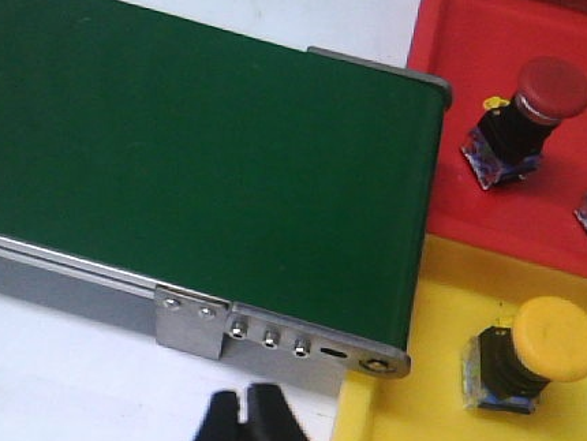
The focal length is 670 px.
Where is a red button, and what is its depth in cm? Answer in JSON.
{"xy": [552, 85], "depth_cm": 34.4}
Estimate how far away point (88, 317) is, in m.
0.351
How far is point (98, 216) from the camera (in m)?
0.298
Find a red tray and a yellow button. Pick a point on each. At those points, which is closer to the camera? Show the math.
Red tray: pixel (504, 6), depth ~ 47.8 cm
Yellow button: pixel (554, 337), depth ~ 28.4 cm
Comparison: 28.4 < 47.8
Answer: yellow button
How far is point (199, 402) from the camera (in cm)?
33.6
